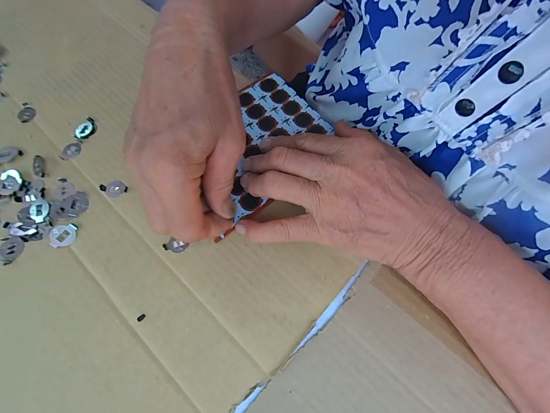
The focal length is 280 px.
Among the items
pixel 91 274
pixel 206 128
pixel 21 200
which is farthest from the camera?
pixel 21 200

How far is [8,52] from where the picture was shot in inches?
12.06

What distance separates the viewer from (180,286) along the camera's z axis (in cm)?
21.5

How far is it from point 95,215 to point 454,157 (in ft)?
0.94

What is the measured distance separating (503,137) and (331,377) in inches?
7.36

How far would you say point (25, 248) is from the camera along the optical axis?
22.4 cm

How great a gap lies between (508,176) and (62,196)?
341mm

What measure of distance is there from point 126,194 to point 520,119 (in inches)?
11.14

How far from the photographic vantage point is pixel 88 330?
203 mm

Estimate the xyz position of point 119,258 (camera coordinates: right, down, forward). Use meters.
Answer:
(-0.123, 0.041, 0.222)

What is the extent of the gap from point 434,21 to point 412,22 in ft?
0.05

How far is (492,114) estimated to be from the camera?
168 mm

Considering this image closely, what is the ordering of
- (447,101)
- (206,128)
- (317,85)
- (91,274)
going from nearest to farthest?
1. (206,128)
2. (447,101)
3. (91,274)
4. (317,85)

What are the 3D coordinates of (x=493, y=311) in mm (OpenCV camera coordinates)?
(127, 61, 164)

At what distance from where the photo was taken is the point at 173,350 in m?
0.20

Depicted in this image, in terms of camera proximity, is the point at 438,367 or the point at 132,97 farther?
the point at 132,97

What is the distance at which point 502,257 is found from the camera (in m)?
0.17

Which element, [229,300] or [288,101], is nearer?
[229,300]

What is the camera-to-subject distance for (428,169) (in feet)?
0.75

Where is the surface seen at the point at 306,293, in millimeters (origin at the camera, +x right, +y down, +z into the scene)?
(24, 66, 212)

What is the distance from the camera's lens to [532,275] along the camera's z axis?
0.16 m

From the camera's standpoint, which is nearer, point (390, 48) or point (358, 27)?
point (390, 48)

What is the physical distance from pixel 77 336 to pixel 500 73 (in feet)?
1.05
